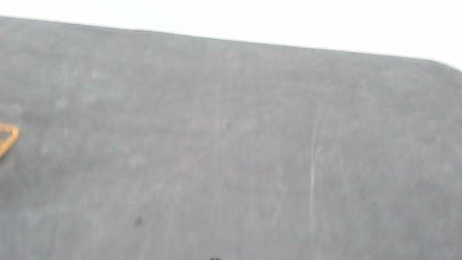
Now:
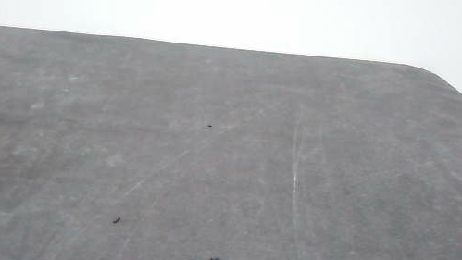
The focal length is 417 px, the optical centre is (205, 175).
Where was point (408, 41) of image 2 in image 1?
[432, 36]
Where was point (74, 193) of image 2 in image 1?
[98, 194]
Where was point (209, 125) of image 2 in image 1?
[228, 125]
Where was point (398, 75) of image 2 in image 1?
[420, 71]
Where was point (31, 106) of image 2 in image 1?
[56, 104]
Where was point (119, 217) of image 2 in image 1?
[141, 219]
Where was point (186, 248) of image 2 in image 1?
[205, 251]
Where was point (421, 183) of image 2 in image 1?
[439, 188]
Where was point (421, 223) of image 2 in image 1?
[437, 229]
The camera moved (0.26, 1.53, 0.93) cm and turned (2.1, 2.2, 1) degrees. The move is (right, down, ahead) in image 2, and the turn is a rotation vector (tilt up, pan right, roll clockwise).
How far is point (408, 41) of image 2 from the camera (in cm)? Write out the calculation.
In image 1: (432, 36)
Lens distortion: small
With the camera's turn undone = (432, 36) rotated by (-2.1, -2.2, -1) degrees = (407, 52)
Parallax in y = 52 - 41 = 11 px
Pixels from centre = 52 - 175 = -123 px
Depth = (focal length × move down - pixels from centre × move ahead) / parallax = (417 × 1.53 - (-123) × 0.93) / 11 = (638.01 - (-114.39)) / 11 = 752.4 / 11 = 68.4 cm
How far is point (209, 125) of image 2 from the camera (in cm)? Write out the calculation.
In image 1: (228, 125)
Lens distortion: small
With the camera's turn undone = (228, 125) rotated by (-2.1, -2.2, -1) degrees = (211, 140)
Parallax in y = 140 - 125 = 15 px
Pixels from centre = 140 - 175 = -35 px
Depth = (focal length × move down - pixels from centre × move ahead) / parallax = (417 × 1.53 - (-35) × 0.93) / 15 = (638.01 - (-32.55)) / 15 = 670.56 / 15 = 44.7 cm
